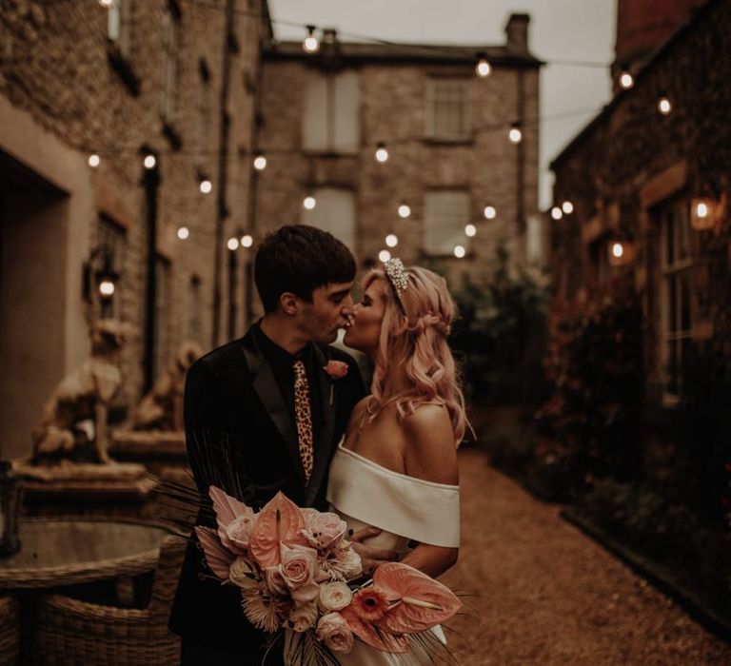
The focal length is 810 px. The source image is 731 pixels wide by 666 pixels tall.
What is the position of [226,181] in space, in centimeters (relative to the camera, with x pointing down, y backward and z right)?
(-260, -1382, -238)

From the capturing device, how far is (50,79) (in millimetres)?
5938

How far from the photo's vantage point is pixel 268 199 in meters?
18.3

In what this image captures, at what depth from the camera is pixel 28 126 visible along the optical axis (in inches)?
218

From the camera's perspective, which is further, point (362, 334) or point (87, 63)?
point (87, 63)

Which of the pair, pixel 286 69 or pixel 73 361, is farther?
pixel 286 69

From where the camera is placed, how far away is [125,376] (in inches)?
322

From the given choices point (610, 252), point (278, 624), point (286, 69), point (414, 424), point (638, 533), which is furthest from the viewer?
point (286, 69)

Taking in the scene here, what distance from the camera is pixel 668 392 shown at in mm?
7730

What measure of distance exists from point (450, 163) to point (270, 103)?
4335 mm

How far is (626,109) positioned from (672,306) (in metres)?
2.27

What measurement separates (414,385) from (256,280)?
0.48 metres

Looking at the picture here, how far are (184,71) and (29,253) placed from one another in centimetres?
504

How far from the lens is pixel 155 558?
310cm

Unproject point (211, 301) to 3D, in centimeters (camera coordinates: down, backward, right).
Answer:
(-53, -1351, -257)

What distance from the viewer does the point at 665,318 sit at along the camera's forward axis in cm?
787

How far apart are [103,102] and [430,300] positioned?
606 centimetres

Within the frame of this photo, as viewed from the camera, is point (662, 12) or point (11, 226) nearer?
point (11, 226)

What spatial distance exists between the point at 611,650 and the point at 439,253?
14569mm

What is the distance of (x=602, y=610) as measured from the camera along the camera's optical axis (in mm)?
4879

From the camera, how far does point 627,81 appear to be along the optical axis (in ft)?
22.3

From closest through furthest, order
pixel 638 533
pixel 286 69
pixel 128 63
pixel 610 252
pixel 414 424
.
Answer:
pixel 414 424 < pixel 638 533 < pixel 128 63 < pixel 610 252 < pixel 286 69

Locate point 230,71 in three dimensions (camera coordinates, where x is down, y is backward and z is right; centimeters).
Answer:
(-456, -1409, -235)
